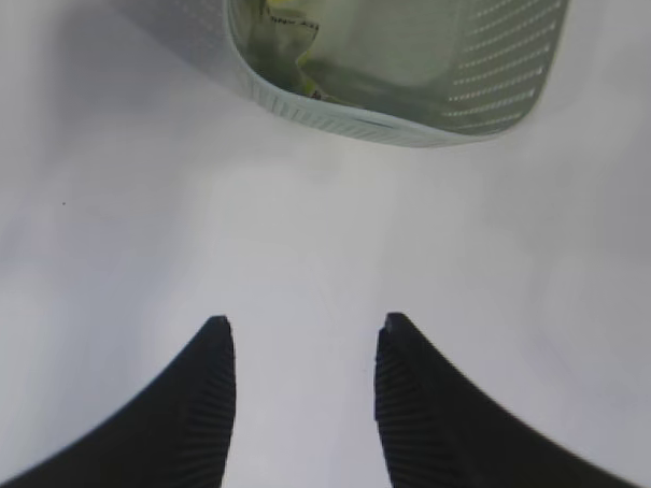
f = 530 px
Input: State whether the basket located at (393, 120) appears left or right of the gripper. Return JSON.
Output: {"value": "right"}
